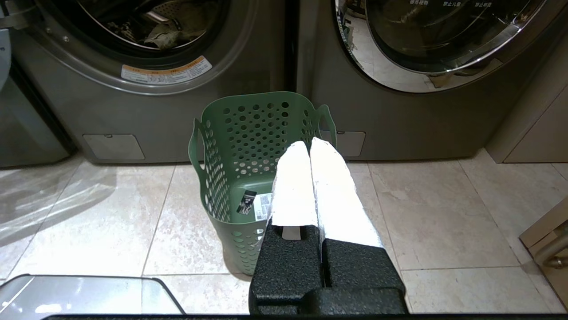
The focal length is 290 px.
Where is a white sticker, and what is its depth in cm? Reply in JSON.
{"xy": [180, 74], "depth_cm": 74.2}
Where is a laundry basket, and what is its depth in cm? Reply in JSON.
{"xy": [251, 125], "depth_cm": 80.7}
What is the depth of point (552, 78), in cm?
77.7
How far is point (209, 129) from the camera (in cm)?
71.7
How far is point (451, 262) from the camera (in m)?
0.767
